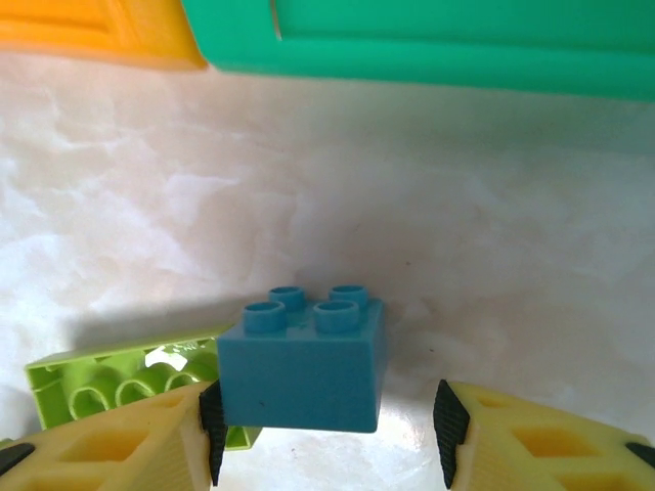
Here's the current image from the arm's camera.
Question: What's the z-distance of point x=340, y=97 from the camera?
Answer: 102 mm

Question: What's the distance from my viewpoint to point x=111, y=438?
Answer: 70 mm

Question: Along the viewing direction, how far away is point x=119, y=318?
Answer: 123 mm

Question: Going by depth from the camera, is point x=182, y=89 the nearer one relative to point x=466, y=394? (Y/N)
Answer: N

